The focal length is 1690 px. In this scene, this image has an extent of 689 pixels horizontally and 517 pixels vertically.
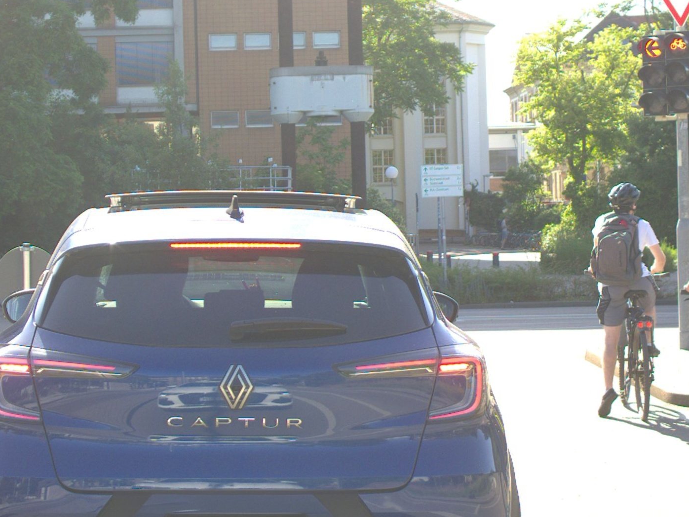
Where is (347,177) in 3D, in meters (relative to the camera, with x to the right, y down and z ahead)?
(0.11, -3.05, 64.00)

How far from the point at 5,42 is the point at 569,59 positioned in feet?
93.0

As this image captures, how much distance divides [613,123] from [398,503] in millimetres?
72486

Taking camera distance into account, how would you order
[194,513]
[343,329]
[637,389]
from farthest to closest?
1. [637,389]
2. [343,329]
3. [194,513]

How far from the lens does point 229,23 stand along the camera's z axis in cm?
7925

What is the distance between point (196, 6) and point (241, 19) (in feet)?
7.21

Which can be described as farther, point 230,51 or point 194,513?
point 230,51

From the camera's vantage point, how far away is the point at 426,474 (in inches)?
194

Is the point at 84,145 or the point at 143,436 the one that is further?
the point at 84,145

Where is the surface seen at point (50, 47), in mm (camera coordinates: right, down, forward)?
(-9457, -6749, 54021)

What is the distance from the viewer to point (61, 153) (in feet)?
177

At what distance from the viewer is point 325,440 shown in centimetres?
487

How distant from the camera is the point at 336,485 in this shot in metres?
4.87

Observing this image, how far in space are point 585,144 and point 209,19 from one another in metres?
18.4

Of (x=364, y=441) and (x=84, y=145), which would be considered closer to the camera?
(x=364, y=441)

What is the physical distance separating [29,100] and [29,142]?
1.37 m

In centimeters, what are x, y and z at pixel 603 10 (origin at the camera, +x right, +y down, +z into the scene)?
(1082, -1031, 7098)

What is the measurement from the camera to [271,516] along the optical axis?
4.87 meters

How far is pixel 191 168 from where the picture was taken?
1611 inches

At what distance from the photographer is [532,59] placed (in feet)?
261

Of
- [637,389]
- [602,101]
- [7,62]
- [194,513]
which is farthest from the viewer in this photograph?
[602,101]

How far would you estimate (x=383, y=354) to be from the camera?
5.02m

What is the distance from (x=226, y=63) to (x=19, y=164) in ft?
89.6
